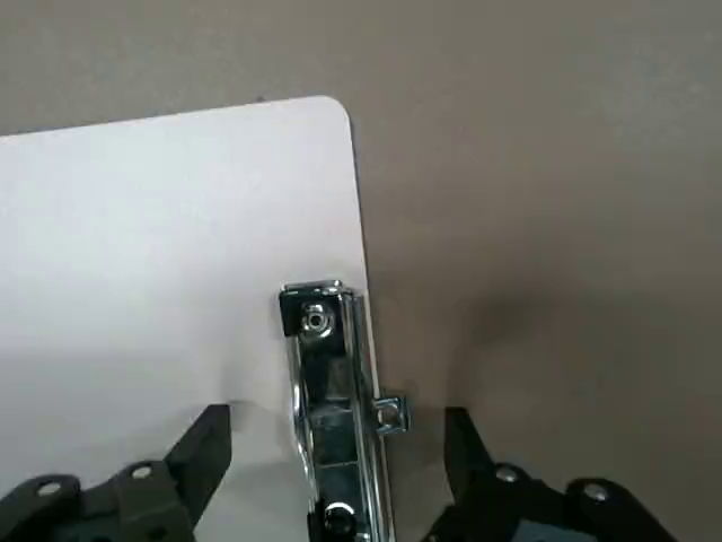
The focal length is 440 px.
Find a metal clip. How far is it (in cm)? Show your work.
Pixel: (342, 420)
Edges: (293, 418), (406, 405)
Apparent span = sqrt((406 - 293)^2 + (418 - 405)^2) = 114 px
Actual span ≈ 3.9 cm
Depth = focal length * actual span / apparent span = 440 * 3.9 / 114 = 15.1 cm
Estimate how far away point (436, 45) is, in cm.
14.6
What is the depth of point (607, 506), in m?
0.088
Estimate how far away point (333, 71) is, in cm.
14.7
